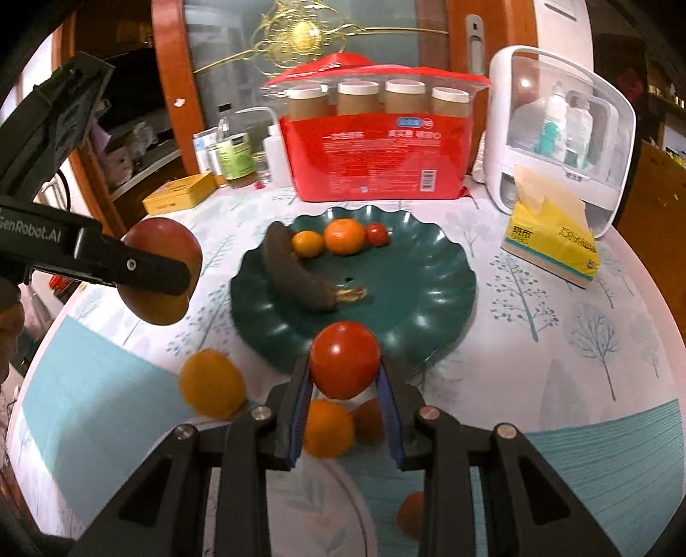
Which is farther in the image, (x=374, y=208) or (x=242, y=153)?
(x=242, y=153)

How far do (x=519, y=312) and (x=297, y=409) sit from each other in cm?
24.1

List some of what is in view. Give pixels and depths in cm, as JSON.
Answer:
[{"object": "tomato", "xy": [345, 360], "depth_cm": 10.2}]

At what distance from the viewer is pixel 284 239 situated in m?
0.275

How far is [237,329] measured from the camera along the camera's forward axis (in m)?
0.203

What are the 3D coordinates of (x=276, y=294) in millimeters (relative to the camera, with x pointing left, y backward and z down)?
(67, -256, 0)

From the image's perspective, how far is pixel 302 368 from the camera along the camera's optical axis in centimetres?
10.6

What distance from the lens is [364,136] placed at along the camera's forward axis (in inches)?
12.34

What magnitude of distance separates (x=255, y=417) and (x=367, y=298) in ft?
0.609

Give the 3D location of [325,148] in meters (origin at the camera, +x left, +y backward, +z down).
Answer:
(0.027, -0.331, -0.208)

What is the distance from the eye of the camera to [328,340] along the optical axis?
4.23 inches

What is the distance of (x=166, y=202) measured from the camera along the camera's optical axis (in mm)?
481

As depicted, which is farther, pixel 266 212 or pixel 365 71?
pixel 266 212

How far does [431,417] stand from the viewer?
7.3cm

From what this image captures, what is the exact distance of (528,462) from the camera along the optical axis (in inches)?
1.95

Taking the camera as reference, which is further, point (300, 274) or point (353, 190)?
point (353, 190)

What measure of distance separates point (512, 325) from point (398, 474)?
171 millimetres

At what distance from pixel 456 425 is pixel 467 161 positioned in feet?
1.340
